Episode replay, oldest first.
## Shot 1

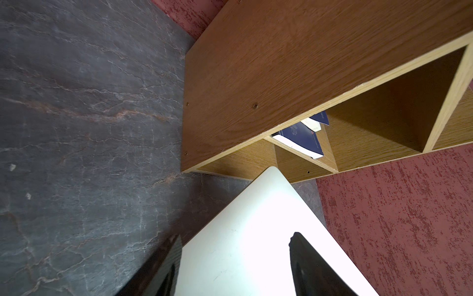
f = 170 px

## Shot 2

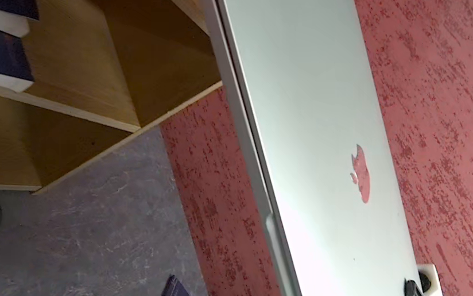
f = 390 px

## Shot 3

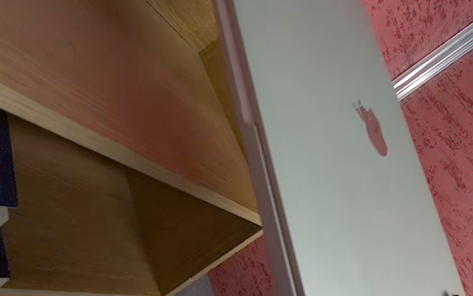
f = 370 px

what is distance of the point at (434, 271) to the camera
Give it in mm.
190 mm.
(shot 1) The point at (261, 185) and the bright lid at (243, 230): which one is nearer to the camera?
The bright lid at (243, 230).
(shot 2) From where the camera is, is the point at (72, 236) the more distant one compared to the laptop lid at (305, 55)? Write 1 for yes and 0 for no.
1
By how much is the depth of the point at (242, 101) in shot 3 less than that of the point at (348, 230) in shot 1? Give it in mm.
588 mm.
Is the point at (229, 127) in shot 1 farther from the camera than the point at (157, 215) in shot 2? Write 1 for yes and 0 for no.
0
